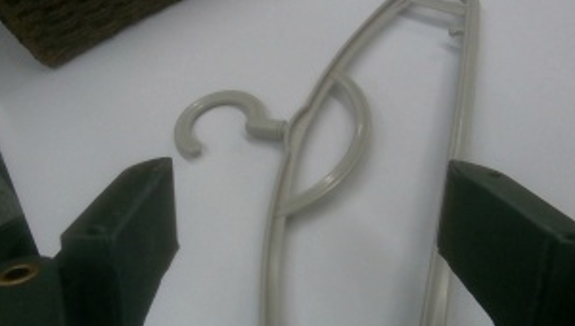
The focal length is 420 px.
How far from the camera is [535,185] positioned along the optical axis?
0.237 m

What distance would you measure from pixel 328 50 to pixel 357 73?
0.035 metres

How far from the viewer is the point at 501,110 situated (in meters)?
0.271

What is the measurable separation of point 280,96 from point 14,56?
262 mm

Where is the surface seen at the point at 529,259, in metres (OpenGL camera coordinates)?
(0.042, -0.017, -0.075)

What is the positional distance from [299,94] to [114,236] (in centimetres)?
24.3

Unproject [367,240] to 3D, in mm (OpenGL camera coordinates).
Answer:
(43, -42, -229)

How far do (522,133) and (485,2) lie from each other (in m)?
0.138

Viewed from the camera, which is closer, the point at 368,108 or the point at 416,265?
the point at 416,265

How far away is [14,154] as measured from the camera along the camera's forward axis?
11.75 inches

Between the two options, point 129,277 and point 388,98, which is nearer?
point 129,277

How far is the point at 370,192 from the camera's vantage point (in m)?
0.246

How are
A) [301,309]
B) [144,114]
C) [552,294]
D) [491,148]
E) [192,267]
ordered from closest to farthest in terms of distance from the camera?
[552,294] → [301,309] → [192,267] → [491,148] → [144,114]

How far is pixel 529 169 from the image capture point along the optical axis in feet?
0.797

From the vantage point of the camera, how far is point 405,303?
0.207 metres

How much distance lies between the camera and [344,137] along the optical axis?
27.3 centimetres

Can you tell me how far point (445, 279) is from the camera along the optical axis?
0.205 m
